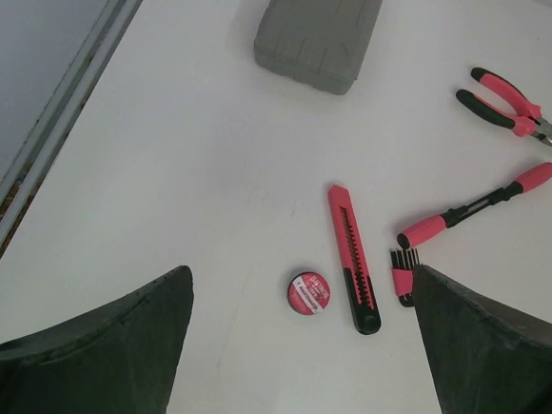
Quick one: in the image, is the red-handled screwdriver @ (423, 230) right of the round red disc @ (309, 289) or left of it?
right
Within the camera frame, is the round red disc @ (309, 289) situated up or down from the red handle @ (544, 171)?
down
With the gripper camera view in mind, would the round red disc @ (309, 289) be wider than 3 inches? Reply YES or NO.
NO
